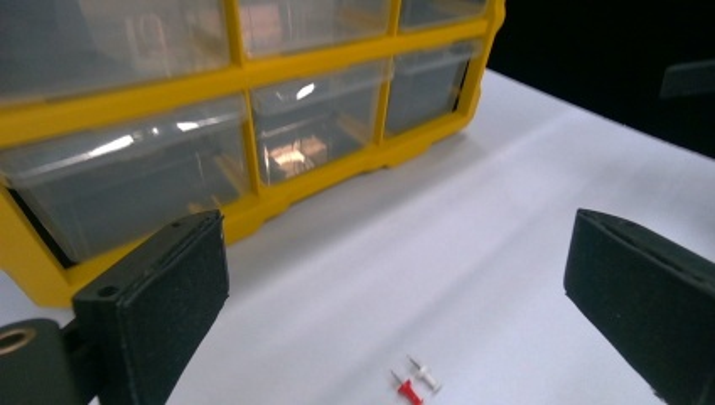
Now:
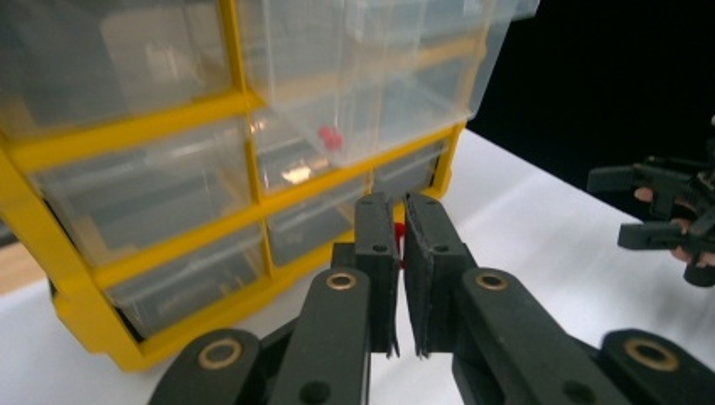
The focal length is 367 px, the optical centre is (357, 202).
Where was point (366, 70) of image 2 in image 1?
out of view
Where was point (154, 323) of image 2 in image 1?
[92, 243]
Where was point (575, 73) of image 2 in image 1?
[593, 28]
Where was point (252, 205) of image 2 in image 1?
[230, 65]
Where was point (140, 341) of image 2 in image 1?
[67, 266]
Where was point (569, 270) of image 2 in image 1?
[631, 203]
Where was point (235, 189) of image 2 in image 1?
[203, 29]
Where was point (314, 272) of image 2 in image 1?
[315, 199]
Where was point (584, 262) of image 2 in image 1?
[647, 194]
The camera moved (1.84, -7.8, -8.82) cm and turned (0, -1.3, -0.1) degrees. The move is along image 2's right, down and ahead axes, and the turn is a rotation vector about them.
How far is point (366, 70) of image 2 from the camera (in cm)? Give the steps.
In image 1: out of view, so can't triangulate
Depth by eye ~ 15.2 cm
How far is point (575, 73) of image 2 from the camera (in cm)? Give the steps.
In image 1: (593, 28)
Lens distortion: small
Corrected for the turn = (593, 28) rotated by (0, 1.3, 0.1) degrees = (605, 26)
Parallax in y = 26 - 73 = -47 px
Pixels from centre = 26 - 202 = -176 px
Depth = (focal length * move down - pixels from centre * move ahead) / parallax = (367 * (-7.8) - (-176) * (-8.82)) / (-47) = (-2862.6 - 1552.32) / (-47) = -4414.92 / (-47) = 93.9 cm
